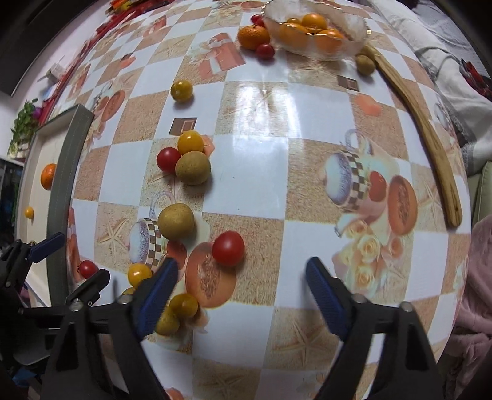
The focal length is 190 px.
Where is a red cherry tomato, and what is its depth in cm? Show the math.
Pixel: (228, 247)
Opposite edges: (228, 230), (228, 267)
Apparent size = 267 - 230 = 37 px
Actual size ≈ 2.5 cm
Depth = focal length × actual size / apparent size = 190 × 2.5 / 37 = 12.8 cm
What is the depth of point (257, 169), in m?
0.143
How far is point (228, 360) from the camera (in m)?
0.127
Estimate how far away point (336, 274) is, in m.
0.125
